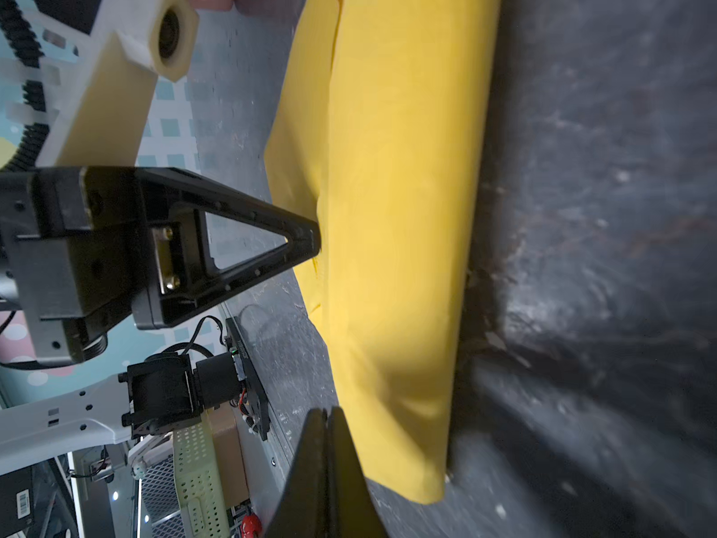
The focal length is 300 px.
i need the depth for the spot at (412, 208)
[1] 23 cm
[2] 13 cm
[3] 4 cm
[4] 7 cm

[4]

I want the one farther from the camera, the spot at (531, 179) or the spot at (284, 65).
[1] the spot at (284, 65)
[2] the spot at (531, 179)

[1]

Is it the spot at (392, 184) or the spot at (97, 345) that's closer to the camera?
[1] the spot at (392, 184)
[2] the spot at (97, 345)

[1]

When you look at this photo, can you tell me which of the two, the spot at (298, 42) or the spot at (344, 436), is positioned farther away from the camera that took it?
[1] the spot at (344, 436)
[2] the spot at (298, 42)

[2]

